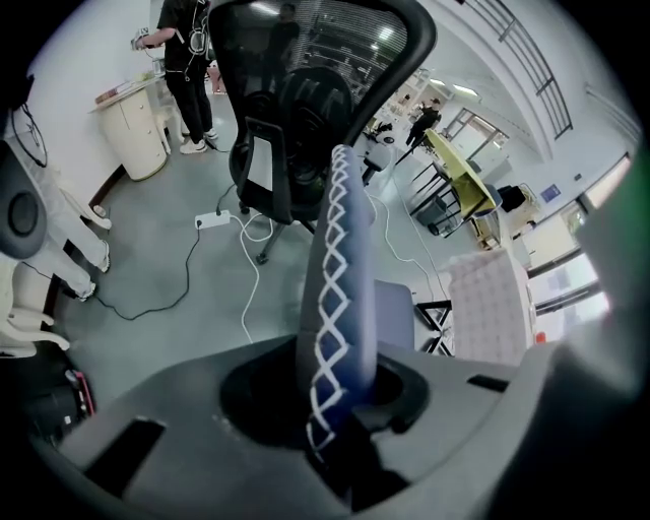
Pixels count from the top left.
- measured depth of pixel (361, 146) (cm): 188.6
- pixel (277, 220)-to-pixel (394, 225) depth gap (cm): 80.2
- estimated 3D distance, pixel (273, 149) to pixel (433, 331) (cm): 152.4
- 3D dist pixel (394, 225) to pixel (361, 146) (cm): 143.1
